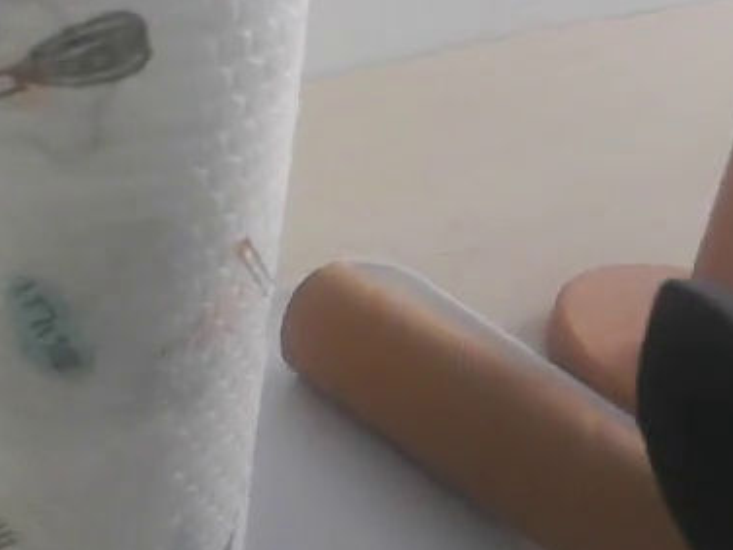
What translation, sideways and vertical only, points the jaws at the roll at (63, 10)? Reply in plain English.
In the plane normal to the approach direction, the tool must move to align with the roll at (63, 10) by 2.8 centimetres to the left and 4.3 centimetres up.
What is the forward (approach-axis) distance from the jaw tips to the roll at (63, 10)? Reply in plain English.
Looking down the gripper's axis, the fingertips are behind the roll at (63, 10) by 2.9 centimetres.
